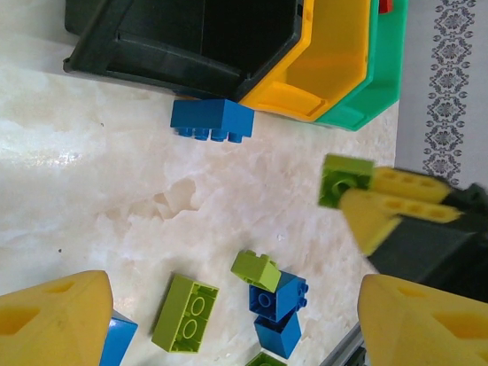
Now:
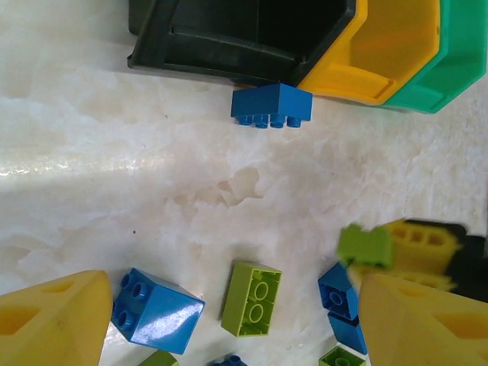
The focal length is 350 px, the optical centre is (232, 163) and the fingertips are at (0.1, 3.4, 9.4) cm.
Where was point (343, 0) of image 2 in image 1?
[290, 24]
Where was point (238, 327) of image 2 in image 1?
[171, 342]
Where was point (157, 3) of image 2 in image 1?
[105, 6]
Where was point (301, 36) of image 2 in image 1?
[247, 53]
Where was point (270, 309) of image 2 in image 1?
[203, 326]
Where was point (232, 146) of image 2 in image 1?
[170, 157]
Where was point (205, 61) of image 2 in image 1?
[150, 70]
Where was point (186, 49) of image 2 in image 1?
[131, 57]
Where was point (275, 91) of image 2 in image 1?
[220, 107]
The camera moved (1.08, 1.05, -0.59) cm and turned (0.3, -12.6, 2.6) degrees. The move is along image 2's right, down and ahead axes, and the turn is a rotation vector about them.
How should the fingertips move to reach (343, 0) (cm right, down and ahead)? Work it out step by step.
Match in image 1: (290, 24)
Lens distortion: small
With the camera's turn undone = (290, 24) rotated by (-0.3, 12.6, -2.6) degrees = (366, 13)
Shift in x = 366 - 343 = 23 px
Pixels from centre = 366 - 232 = 134 px
Depth = (focal length * move right - pixels from centre * move ahead) / shift = (350 * 1.08 - 134 * (-0.59)) / 23 = (378 - (-79.06)) / 23 = 457.06 / 23 = 19.9 cm
Right of the camera: about 6.4 cm
Down from the camera: about -9.4 cm
Offset = (right, down, depth) - fingertips = (6.4, -9.4, 19.9) - (0.1, 3.4, 9.4) = (6.3, -12.8, 10.5) cm
Is that point where the fingertips would close? no
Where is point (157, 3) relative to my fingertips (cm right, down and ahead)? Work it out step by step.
Match in image 1: (105, 6)
Lens distortion: small
With the camera's turn undone = (105, 6) rotated by (-0.3, 12.6, -2.6) degrees = (181, 21)
Shift in x = 181 - 157 = 24 px
Pixels from centre = 181 - 232 = -51 px
Depth = (focal length * move right - pixels from centre * move ahead) / shift = (350 * 1.08 - (-51) * (-0.59)) / 24 = (378 - 30.09) / 24 = 347.91 / 24 = 14.5 cm
Right of the camera = (x - centre x) * depth / focal length = (157 - 232) * 14.5 / 350 = -3.1 cm
Down from the camera = (y - centre y) * depth / focal length = (3 - 163) * 14.5 / 350 = -6.6 cm
Offset = (right, down, depth) - fingertips = (-3.1, -6.6, 14.5) - (0.1, 3.4, 9.4) = (-3.2, -10.0, 5.1) cm
Is that point where the fingertips would close? no
